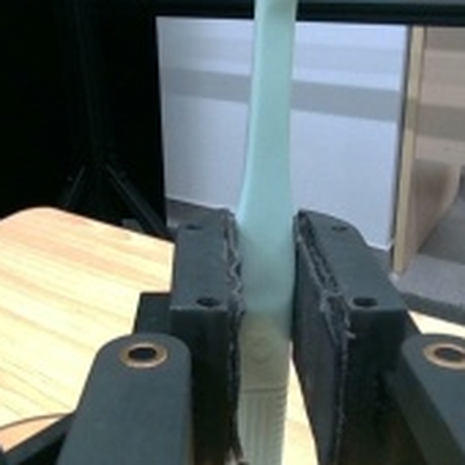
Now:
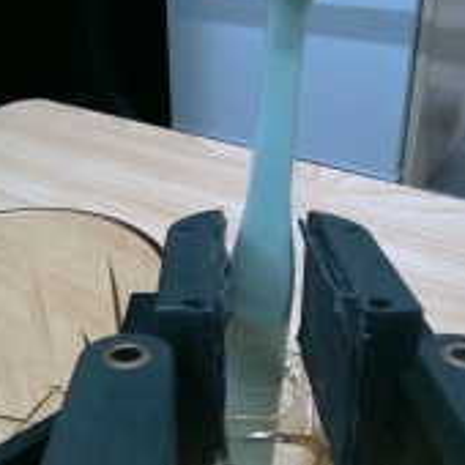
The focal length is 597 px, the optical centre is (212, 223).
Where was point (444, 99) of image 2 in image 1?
[432, 172]
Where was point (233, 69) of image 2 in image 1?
[228, 143]
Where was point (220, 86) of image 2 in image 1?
[215, 158]
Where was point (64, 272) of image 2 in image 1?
hidden
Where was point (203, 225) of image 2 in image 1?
on the gripper
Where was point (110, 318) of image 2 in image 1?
out of view
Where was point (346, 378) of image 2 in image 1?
on the gripper
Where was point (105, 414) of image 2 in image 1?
on the gripper
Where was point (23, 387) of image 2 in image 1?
out of view
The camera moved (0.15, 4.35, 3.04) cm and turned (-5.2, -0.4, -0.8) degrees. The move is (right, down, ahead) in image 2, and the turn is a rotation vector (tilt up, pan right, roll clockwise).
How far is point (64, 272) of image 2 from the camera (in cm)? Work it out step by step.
Match in image 1: hidden, so can't triangulate
Depth by eye ≈ 15.8 cm
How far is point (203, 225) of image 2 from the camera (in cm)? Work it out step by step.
Match in image 1: it moves with the camera, so can't triangulate
Depth by eye ≈ 10.3 cm
